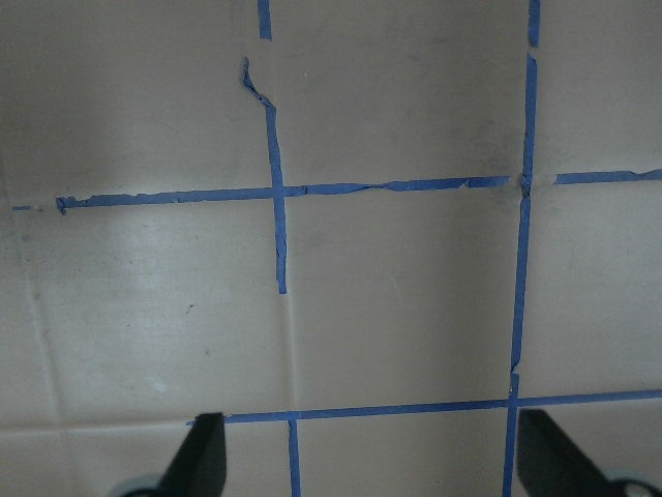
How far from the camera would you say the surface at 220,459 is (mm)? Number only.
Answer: 140
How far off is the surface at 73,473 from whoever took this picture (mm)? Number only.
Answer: 524
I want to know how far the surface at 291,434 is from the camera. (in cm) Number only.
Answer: 52.0
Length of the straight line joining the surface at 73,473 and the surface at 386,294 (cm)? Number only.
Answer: 39.4
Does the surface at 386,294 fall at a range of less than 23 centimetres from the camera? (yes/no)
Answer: No
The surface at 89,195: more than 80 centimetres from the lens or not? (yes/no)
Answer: No
